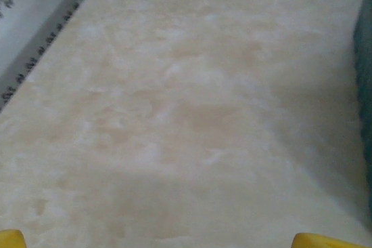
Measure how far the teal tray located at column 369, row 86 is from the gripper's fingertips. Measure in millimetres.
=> 160
